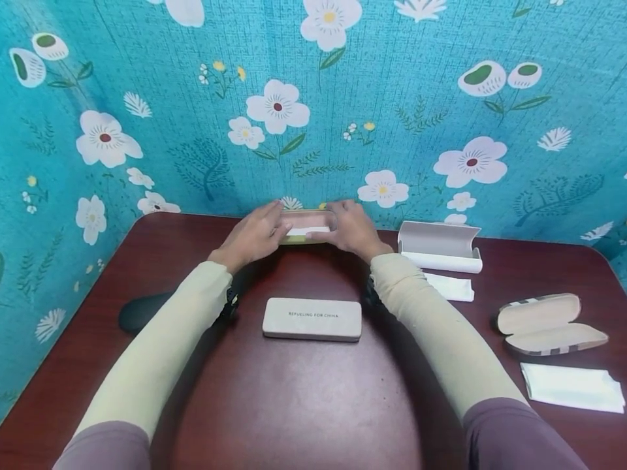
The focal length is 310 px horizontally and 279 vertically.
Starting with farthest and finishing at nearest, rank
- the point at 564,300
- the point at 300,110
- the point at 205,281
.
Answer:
the point at 564,300, the point at 300,110, the point at 205,281

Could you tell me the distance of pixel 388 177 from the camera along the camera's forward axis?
0.553 metres

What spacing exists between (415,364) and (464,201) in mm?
340

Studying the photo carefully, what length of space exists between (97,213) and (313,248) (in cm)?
39.2

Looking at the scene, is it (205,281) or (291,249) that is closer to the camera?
(205,281)

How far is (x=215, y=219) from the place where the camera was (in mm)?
740

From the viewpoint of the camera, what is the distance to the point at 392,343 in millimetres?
515

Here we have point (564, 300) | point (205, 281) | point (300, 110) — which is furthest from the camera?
point (564, 300)

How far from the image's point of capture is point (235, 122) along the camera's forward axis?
1.585 ft

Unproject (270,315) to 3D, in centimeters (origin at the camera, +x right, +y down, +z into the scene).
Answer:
(-6.9, 14.6, 50.8)

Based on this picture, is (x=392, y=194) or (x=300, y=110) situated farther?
(x=392, y=194)

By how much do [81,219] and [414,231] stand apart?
1.952ft

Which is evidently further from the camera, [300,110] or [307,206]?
[307,206]

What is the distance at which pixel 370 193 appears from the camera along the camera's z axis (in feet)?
1.938

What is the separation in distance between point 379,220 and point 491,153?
0.813ft

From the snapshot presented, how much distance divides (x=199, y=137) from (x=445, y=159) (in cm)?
41.0

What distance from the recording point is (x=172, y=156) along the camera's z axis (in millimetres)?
569

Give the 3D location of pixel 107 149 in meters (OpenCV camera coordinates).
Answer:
(-0.366, -0.169, 0.571)

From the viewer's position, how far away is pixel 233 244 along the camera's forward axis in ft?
1.606

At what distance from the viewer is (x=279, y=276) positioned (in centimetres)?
58.9

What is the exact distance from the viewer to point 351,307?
1.681ft

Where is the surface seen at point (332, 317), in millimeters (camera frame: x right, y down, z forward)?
(32, 151, 505)

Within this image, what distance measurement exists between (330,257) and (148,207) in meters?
0.423
